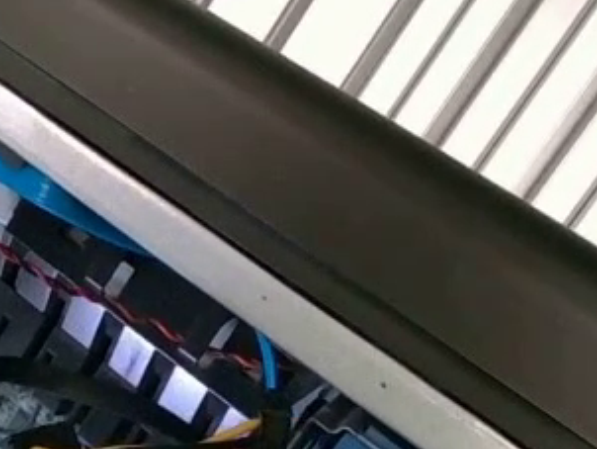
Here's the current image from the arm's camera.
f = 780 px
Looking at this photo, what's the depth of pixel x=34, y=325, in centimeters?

Approximately 24.7 centimeters

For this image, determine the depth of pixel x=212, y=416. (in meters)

Approximately 0.228 meters

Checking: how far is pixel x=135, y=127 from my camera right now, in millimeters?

Approximately 163 millimeters

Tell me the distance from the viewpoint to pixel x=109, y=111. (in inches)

Approximately 6.5 inches

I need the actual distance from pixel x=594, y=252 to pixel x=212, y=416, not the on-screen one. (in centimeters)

Approximately 12.2 centimeters

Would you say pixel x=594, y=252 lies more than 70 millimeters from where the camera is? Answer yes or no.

Yes

